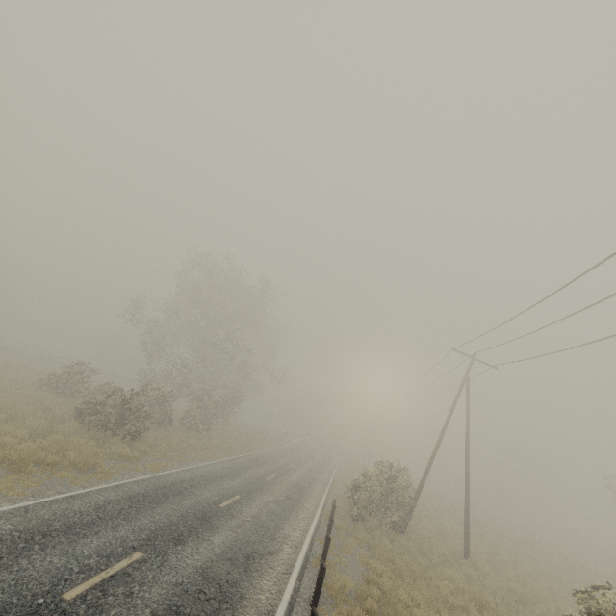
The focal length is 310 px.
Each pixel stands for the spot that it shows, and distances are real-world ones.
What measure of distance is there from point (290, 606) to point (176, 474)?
9.17 meters

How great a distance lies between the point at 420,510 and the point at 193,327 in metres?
27.3

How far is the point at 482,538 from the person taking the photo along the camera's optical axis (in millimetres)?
23328

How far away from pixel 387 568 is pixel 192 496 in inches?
324

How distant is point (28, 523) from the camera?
745 cm

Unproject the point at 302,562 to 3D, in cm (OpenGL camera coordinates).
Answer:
(-18, -858, -1038)

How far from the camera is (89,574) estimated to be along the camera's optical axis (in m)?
6.37

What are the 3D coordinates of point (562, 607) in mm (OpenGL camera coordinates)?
(11733, -13818, -14195)

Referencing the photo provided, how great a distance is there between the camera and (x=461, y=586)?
12430 millimetres

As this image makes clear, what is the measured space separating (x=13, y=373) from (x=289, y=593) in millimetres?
30047

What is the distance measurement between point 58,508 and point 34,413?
1120cm

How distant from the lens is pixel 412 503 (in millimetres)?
17781

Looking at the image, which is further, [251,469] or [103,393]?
[251,469]

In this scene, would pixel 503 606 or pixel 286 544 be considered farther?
pixel 503 606

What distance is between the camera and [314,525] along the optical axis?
47.2 feet

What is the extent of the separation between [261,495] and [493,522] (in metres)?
33.1

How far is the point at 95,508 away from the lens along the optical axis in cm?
912

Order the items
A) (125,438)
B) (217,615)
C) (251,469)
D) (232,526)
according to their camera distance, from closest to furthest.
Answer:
(217,615)
(232,526)
(125,438)
(251,469)

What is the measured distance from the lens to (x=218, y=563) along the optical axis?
331 inches

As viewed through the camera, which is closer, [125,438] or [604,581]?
[125,438]

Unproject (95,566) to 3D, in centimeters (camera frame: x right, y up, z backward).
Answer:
(-459, -559, -666)

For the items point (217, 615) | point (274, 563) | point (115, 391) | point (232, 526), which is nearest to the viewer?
point (217, 615)
